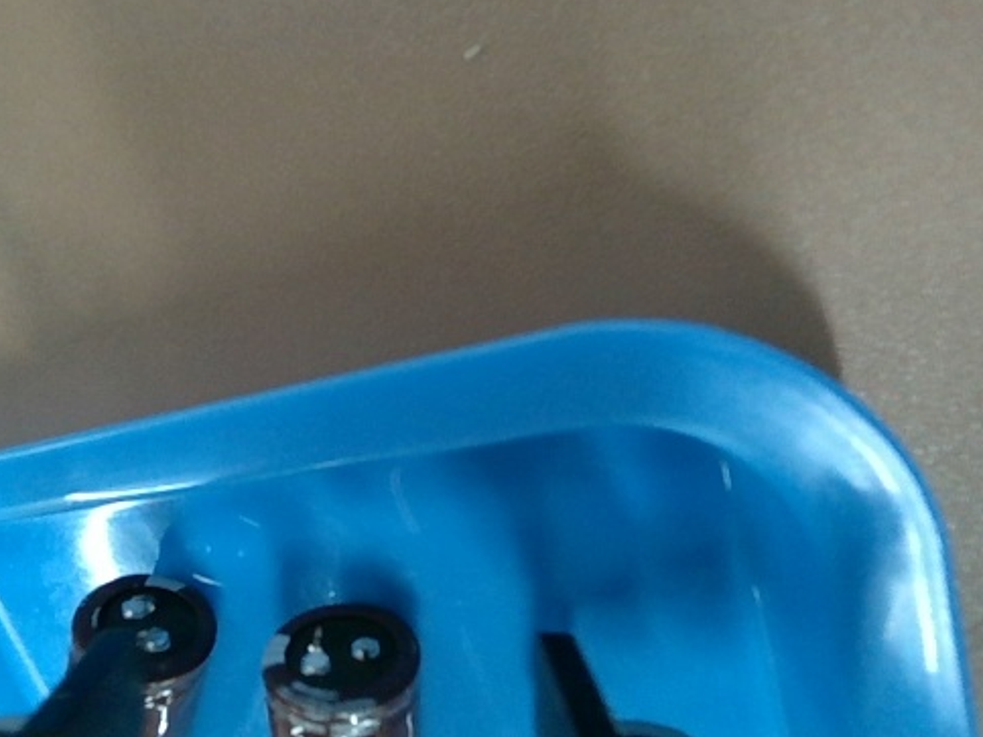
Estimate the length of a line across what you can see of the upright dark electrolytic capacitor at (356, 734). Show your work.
Physical span ≈ 2.6 cm
Edges: (271, 734), (415, 734)
Span in pixels = 415 - 271 = 144 px
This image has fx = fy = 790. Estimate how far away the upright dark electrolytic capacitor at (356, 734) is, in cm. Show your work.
Depth = focal length * physical span / span in pixels = 790 * 2.6 / 144 = 14.3 cm
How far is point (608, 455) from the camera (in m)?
0.131
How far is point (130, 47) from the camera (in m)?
0.136
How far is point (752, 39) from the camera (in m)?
0.104
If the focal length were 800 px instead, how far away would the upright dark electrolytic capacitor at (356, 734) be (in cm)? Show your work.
Depth = focal length * physical span / span in pixels = 800 * 2.6 / 144 = 14.4 cm
